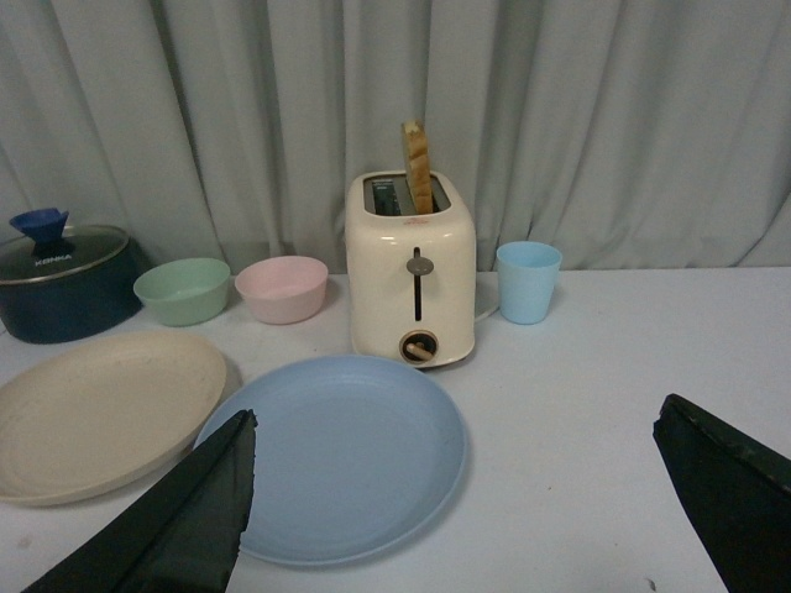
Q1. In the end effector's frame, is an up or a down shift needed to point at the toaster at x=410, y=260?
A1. Down.

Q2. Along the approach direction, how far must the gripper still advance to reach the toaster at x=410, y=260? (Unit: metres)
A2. 0.328 m.

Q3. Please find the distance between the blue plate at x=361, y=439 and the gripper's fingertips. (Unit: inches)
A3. 14.0 in.

